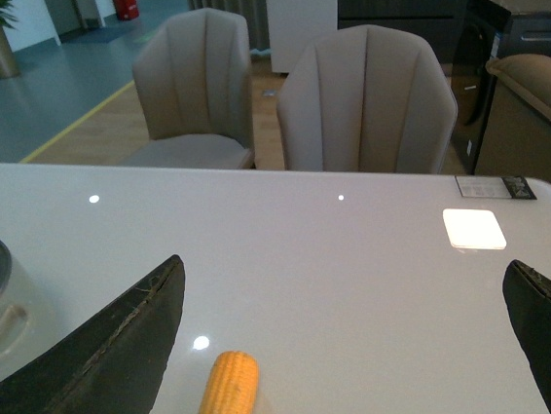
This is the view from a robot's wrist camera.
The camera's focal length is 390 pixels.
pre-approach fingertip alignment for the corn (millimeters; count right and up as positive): [-87, -288]
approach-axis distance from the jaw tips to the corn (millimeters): 154
